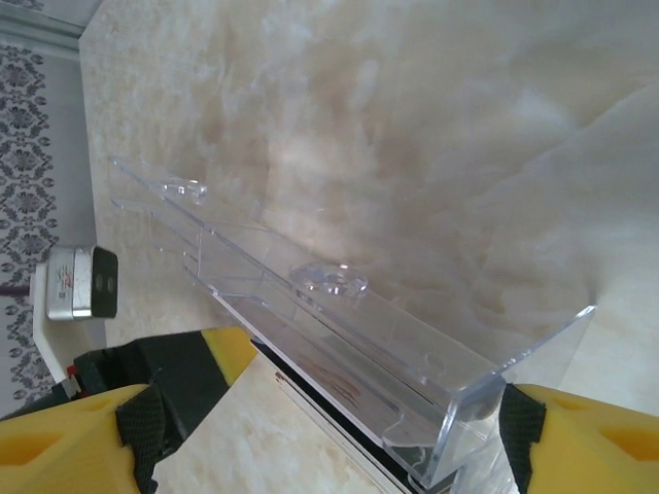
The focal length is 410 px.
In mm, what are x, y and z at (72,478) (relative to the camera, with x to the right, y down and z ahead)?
(-40, 36, 63)

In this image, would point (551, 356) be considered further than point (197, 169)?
No

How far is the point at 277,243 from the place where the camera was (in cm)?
26.6

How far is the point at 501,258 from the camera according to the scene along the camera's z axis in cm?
16.2

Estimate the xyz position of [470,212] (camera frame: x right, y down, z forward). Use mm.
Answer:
(59, -16, 170)

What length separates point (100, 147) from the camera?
1.726 ft

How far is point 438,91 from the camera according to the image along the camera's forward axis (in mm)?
176

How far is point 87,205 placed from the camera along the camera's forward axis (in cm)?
62.0

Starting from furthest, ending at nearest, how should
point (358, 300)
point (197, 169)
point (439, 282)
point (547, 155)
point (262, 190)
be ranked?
point (197, 169)
point (262, 190)
point (358, 300)
point (439, 282)
point (547, 155)

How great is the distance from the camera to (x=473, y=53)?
0.537 ft

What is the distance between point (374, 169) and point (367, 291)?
63 mm

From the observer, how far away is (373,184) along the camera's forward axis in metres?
0.206

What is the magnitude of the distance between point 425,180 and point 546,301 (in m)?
0.071

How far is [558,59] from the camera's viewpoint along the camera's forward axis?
5.59 inches

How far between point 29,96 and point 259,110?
50.5cm

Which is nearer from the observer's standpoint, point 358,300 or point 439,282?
point 439,282

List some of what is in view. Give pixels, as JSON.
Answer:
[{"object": "card holder", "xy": [340, 310]}]

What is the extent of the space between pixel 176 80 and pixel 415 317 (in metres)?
0.299
